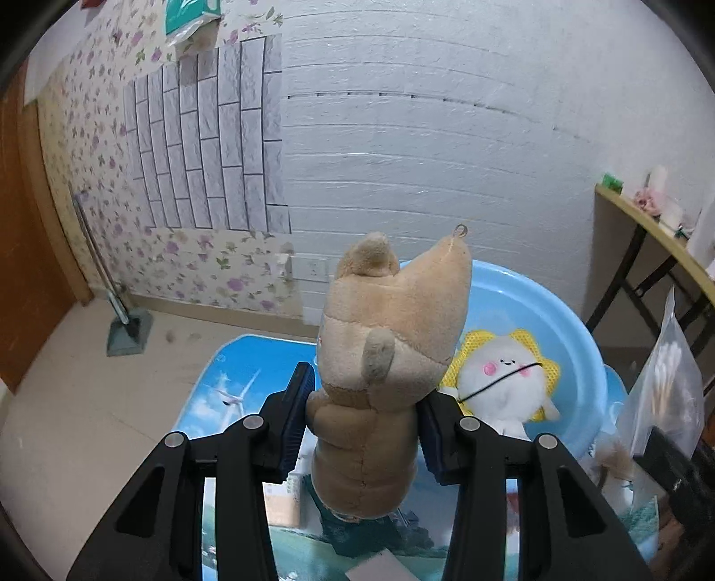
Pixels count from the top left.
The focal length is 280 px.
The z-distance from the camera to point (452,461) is 6.4 cm.
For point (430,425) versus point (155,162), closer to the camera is point (430,425).
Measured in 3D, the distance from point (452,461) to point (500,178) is 72.0 cm.
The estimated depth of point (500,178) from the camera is 58.8 cm.
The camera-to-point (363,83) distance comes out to 49.2 cm.
